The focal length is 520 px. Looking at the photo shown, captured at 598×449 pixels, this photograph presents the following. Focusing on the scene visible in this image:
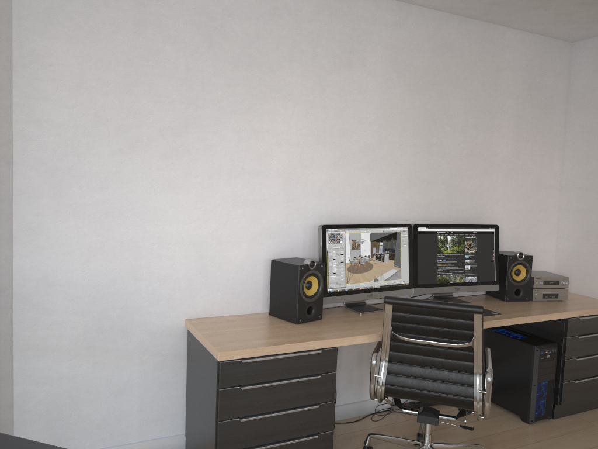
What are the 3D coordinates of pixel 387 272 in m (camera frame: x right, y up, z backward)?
(0.56, -0.30, -3.26)

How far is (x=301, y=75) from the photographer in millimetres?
3037

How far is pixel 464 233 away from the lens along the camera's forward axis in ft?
11.6

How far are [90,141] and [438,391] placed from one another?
6.96ft

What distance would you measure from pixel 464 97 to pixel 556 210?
131 cm

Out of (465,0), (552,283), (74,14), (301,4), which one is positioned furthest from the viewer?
(552,283)

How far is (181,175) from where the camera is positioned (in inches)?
109

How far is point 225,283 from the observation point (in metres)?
2.94

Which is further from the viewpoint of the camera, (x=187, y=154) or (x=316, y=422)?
(x=187, y=154)

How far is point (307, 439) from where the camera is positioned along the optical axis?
2.58 meters

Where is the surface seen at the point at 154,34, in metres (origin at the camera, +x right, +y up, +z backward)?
(-0.74, 0.97, -2.65)

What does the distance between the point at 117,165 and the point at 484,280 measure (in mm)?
2512

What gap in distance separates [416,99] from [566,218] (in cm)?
169

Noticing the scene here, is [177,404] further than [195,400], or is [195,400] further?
[177,404]

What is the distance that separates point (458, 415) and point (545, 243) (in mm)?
1979

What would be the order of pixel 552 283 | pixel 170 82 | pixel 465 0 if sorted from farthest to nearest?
1. pixel 552 283
2. pixel 465 0
3. pixel 170 82

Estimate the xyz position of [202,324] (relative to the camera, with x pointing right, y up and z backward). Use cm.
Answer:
(-51, -53, -277)

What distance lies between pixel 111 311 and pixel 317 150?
4.83ft

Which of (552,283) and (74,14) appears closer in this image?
(74,14)

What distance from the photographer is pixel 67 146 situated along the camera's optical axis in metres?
2.51

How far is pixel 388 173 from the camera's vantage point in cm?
338

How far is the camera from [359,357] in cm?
340

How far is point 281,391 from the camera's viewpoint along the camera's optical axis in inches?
97.8
